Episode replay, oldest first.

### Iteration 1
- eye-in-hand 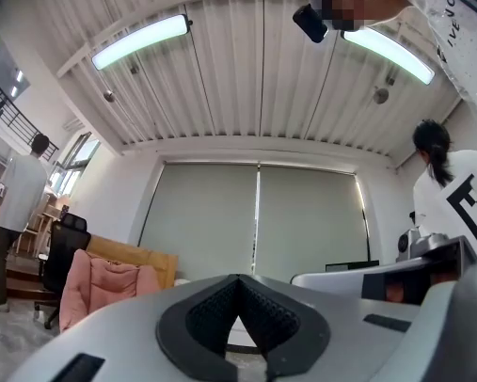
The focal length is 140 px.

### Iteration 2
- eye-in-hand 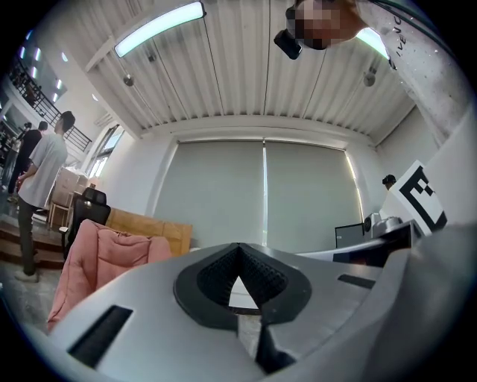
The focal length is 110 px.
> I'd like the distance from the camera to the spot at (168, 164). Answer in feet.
6.3 ft
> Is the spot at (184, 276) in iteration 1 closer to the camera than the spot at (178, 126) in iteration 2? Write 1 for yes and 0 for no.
1
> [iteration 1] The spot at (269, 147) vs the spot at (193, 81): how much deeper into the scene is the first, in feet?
2.2 ft
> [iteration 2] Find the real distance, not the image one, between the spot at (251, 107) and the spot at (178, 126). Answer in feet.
4.8 ft
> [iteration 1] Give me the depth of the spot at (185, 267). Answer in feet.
5.3 ft
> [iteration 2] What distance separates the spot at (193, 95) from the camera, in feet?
4.8 ft
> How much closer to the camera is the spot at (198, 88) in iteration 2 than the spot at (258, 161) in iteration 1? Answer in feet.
3.1 ft
